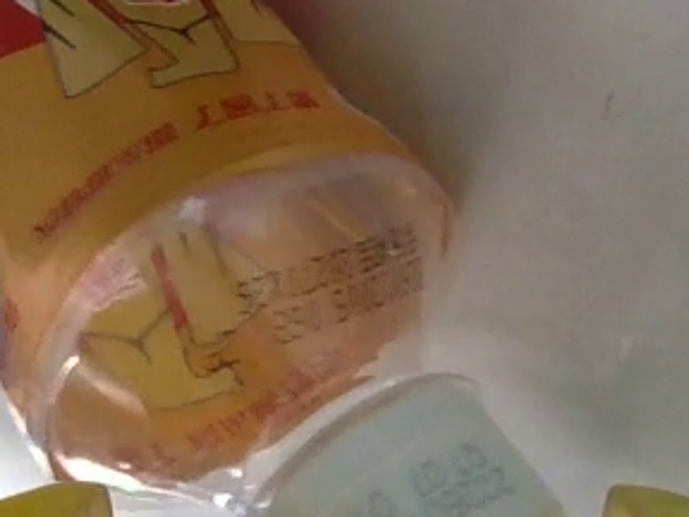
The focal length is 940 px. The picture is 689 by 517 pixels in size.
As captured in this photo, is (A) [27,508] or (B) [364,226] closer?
(A) [27,508]

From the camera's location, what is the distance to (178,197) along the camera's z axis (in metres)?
0.096

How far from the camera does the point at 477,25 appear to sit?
0.113 metres

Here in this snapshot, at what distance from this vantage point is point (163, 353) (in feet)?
0.329

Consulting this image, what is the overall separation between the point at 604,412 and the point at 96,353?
5.7 centimetres

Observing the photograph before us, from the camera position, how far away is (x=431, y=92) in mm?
122

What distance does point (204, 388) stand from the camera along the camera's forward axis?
0.339 ft

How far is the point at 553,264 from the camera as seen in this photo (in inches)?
4.36

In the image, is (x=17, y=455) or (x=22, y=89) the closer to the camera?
(x=22, y=89)

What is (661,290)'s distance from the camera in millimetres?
99

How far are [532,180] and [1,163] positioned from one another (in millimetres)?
61

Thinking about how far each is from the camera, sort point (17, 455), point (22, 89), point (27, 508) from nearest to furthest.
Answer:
1. point (27, 508)
2. point (22, 89)
3. point (17, 455)

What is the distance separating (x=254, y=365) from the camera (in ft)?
0.344

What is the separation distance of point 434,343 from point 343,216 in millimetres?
34

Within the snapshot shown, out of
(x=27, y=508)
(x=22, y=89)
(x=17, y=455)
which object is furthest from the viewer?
(x=17, y=455)

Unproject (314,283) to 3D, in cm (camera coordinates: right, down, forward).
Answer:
(-0.3, 0.3, 10.6)

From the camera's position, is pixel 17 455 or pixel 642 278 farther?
pixel 17 455

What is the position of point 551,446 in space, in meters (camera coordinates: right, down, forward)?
(0.025, 0.023, 0.117)

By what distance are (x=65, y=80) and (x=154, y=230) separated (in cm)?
2.3

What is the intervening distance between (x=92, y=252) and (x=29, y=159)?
1.5cm

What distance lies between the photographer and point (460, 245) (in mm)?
124

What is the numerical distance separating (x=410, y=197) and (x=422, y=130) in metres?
0.019

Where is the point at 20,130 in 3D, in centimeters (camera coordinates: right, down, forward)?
(-3.6, -1.4, 10.3)
